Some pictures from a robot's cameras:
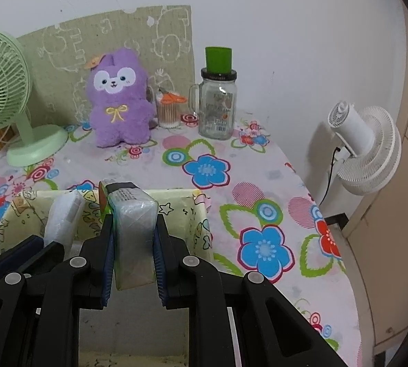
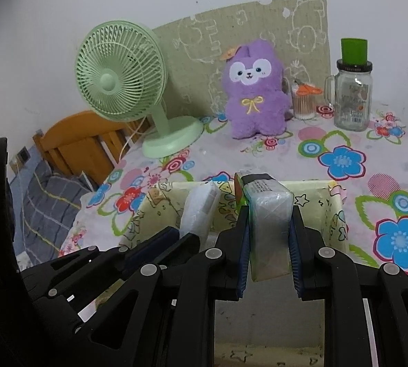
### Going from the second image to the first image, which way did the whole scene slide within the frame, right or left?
Left.

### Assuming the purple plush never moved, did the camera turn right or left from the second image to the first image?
Right.

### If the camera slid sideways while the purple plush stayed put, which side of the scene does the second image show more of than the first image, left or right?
Left.

